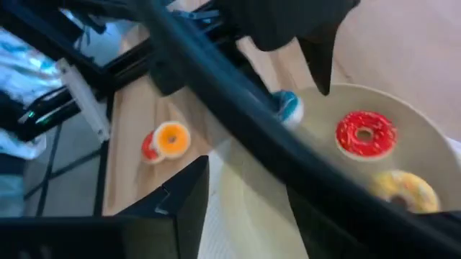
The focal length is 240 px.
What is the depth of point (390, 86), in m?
0.242
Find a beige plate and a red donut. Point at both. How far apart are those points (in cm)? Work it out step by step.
Beige plate: at (261, 229), depth ≈ 22.9 cm
Red donut: at (365, 129), depth ≈ 21.3 cm
Offset in the image plane ≈ 13.5 cm
Depth offset = 22.9 - 21.3 = 1.6 cm
Straight-line distance = √(offset in the image plane² + depth offset²) = √(13.5² + 1.6²) = 13.6 cm
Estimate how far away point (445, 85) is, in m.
0.220
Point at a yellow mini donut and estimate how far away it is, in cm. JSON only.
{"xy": [397, 186], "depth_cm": 18.3}
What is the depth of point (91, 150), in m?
0.419
